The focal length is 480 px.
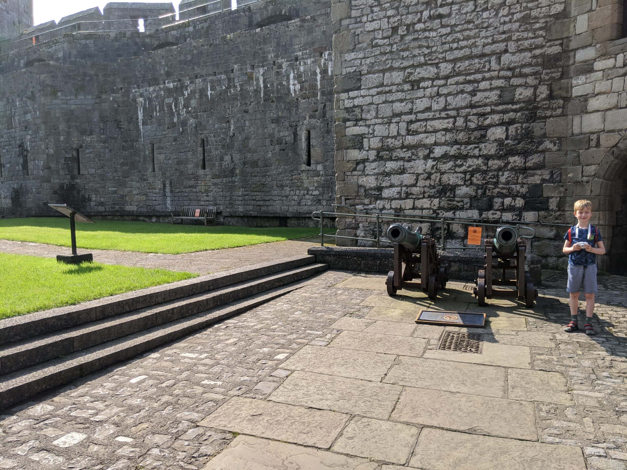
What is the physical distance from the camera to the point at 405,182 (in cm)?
888

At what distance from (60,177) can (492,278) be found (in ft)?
61.4

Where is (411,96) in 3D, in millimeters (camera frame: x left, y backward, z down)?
(-1777, -8711, -2515)

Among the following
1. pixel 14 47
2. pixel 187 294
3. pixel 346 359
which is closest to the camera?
pixel 346 359

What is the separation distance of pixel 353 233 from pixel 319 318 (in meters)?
4.51

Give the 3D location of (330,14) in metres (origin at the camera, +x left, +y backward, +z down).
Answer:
(-0.50, -14.48, -6.66)

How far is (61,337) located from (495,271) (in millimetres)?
5455

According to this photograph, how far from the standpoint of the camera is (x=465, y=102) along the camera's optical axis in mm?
8242

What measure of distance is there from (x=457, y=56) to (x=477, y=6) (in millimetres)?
833

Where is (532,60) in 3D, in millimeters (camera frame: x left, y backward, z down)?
(-3513, -7684, -2795)

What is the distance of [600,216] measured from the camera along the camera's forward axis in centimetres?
727

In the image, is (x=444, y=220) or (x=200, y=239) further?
(x=200, y=239)

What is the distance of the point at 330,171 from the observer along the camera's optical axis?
48.5 feet

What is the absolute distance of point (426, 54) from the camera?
8500 mm

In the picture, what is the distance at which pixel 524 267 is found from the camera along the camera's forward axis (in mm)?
5406

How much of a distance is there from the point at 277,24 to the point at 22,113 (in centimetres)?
1224

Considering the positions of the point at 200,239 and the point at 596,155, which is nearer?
the point at 596,155

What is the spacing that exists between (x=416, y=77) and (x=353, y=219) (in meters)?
2.89

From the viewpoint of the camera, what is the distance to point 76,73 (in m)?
19.3

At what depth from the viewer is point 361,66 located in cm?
915

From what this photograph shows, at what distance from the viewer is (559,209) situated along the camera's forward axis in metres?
7.63

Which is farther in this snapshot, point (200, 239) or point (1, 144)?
point (1, 144)

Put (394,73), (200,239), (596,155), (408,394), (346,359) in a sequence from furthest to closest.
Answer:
(200,239), (394,73), (596,155), (346,359), (408,394)
